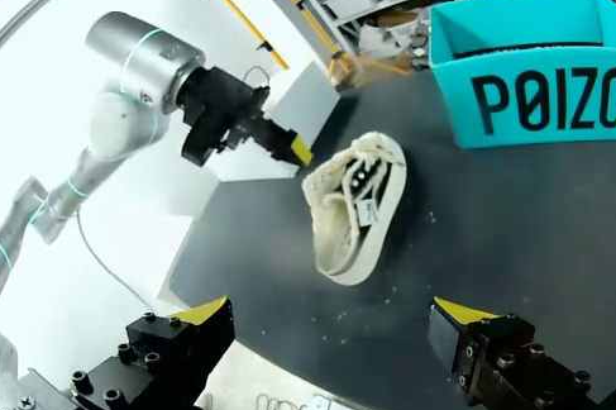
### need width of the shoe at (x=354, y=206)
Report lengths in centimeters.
approx. 14.0 centimeters

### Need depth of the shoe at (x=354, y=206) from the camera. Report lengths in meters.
approx. 0.350 meters

